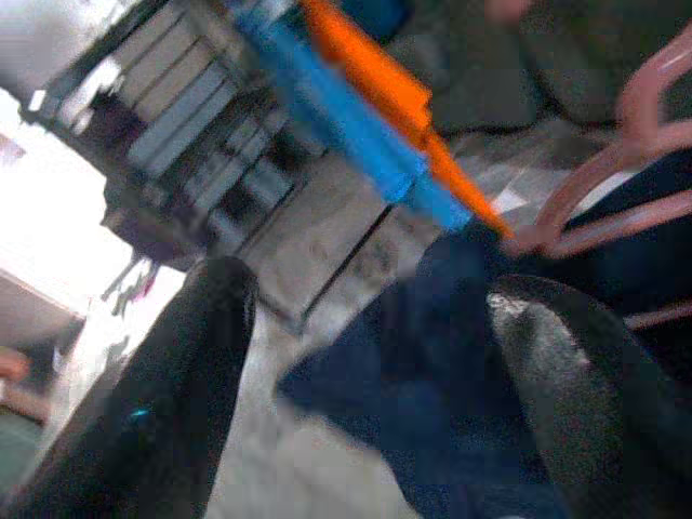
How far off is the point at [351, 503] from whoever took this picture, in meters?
0.856 m
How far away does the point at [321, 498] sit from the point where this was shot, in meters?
0.896 m
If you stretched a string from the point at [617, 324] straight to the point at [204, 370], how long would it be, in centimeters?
6.5 cm
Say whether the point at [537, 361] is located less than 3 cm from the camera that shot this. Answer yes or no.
No
